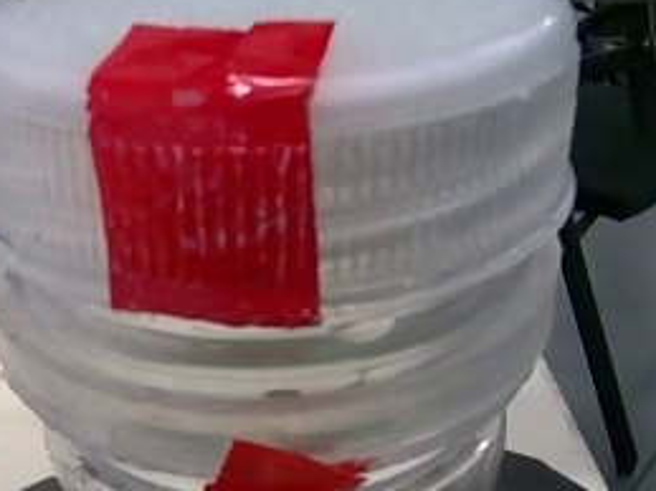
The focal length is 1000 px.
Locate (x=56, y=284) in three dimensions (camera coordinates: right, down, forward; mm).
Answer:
(-16, 2, 57)

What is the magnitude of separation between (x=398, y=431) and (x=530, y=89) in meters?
0.021

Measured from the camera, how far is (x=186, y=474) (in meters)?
0.060

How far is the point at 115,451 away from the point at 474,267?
24mm

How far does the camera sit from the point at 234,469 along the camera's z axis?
2.31 inches

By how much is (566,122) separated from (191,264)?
0.080 feet

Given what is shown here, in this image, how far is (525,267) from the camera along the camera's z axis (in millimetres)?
62

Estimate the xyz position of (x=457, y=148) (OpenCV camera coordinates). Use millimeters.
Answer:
(7, -5, 57)

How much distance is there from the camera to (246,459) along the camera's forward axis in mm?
59

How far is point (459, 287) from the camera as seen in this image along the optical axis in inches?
2.32

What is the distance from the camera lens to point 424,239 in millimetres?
57

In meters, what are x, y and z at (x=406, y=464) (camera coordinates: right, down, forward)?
(0.005, 0.013, 0.062)

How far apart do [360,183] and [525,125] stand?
1.1 cm

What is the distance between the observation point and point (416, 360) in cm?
5.9

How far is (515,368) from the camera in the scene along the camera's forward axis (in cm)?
6.5

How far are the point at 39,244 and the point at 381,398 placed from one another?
2.2 centimetres

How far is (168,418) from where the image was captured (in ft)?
0.191
